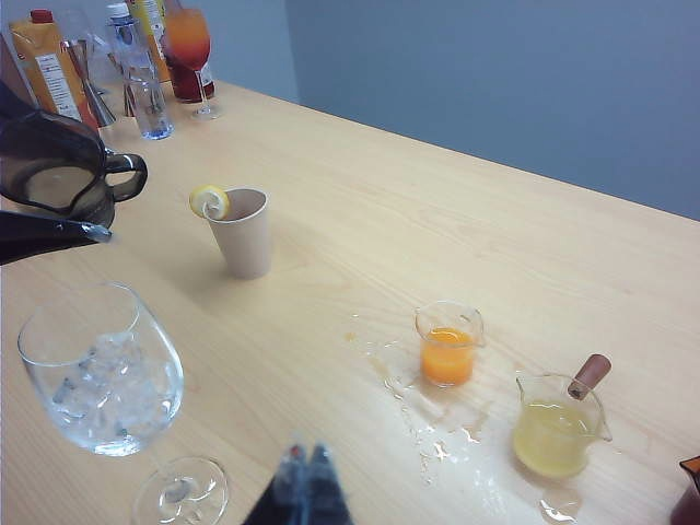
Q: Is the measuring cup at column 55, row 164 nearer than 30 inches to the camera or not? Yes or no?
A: yes
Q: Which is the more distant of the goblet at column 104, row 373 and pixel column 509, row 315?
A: pixel column 509, row 315
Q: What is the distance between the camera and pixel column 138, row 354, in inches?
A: 12.1
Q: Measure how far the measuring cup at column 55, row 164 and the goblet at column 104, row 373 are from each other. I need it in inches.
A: 4.9
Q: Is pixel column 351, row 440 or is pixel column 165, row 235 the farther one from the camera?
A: pixel column 165, row 235
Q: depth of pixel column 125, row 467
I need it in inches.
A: 16.7
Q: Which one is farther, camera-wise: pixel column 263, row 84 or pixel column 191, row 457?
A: pixel column 263, row 84
